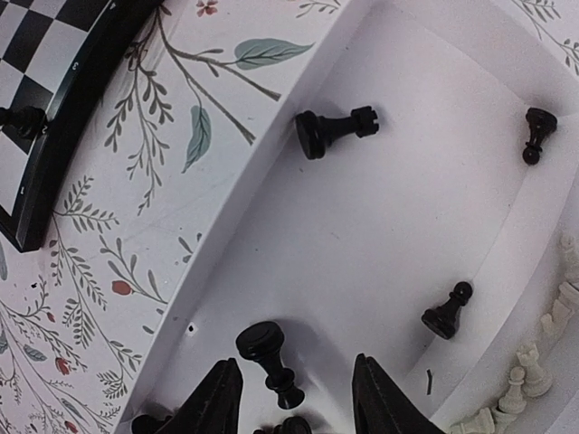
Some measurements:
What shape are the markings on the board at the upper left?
Squares
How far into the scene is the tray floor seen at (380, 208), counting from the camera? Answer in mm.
The camera is 116 mm from the tray floor seen at (380, 208).
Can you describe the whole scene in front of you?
A white tray with dark chess pieces scattered in it sits on a surface with a leafy floral pattern, and pale chess pieces are gathered in a separate section at the right. Part of a black-edged checkered board is visible at the upper left, and two black gripper fingertips reach in from the bottom.
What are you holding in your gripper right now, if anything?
Your gripper isn't holding anything; its fingers are apart.
